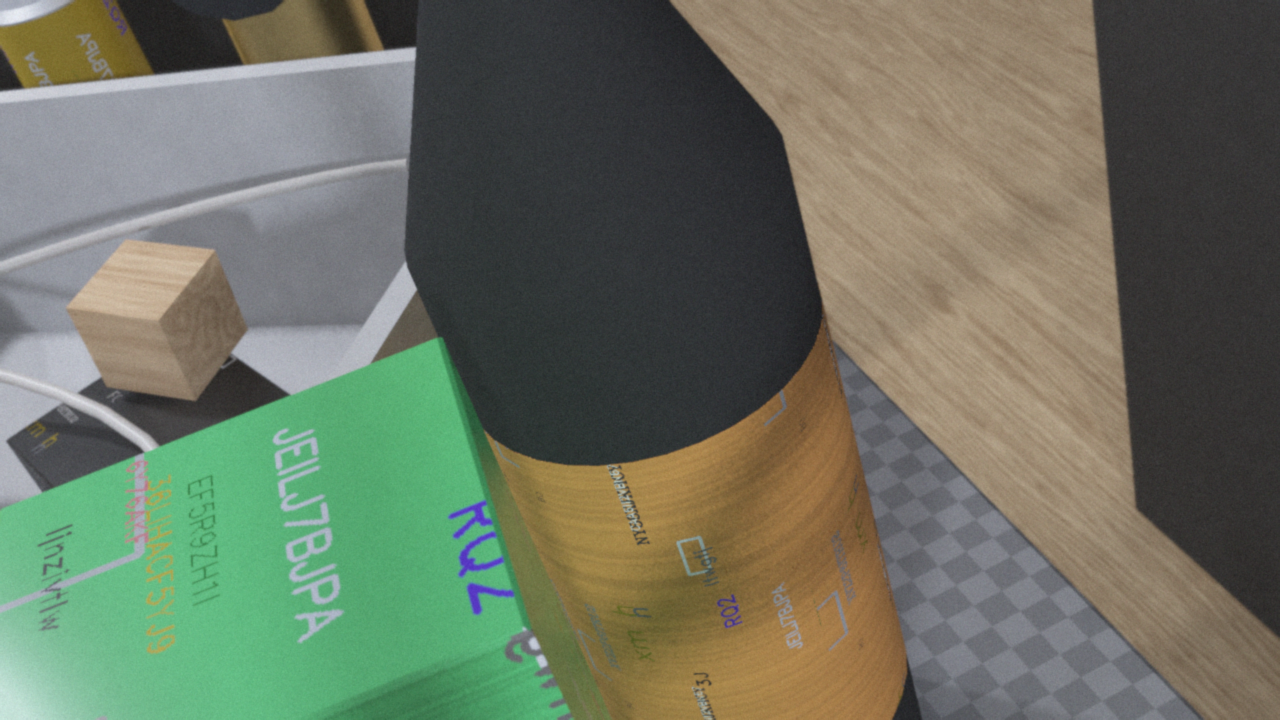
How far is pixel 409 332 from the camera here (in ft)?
1.30

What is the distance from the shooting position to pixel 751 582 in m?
0.30

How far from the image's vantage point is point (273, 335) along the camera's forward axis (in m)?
0.63

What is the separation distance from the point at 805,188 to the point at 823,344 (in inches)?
57.14

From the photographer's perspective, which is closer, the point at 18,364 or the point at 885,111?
the point at 18,364

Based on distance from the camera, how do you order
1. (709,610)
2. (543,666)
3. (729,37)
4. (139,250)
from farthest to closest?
(729,37)
(139,250)
(709,610)
(543,666)

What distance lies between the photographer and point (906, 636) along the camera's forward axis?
0.42m

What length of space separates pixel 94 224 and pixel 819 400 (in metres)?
0.42

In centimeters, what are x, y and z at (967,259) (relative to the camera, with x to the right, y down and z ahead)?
(34.0, -10.4, 154.1)

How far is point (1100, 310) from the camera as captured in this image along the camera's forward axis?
1.43 metres

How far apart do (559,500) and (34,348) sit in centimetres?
46.1

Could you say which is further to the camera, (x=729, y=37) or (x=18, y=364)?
(x=729, y=37)

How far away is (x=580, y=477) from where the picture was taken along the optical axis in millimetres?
282

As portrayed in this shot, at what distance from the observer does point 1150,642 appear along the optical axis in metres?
1.12

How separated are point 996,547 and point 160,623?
0.966 ft

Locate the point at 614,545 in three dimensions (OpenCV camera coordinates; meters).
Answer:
(-0.005, 0.037, 0.293)

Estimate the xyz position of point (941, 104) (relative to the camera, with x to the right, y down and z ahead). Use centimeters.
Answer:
(36.3, -30.7, 178.7)

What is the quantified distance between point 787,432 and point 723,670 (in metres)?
0.06

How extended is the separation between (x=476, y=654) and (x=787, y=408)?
0.12 m

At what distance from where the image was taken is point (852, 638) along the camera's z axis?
326 millimetres

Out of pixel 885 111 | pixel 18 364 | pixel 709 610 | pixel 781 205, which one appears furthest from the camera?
pixel 885 111

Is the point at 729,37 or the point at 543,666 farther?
the point at 729,37

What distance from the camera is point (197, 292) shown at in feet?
1.51
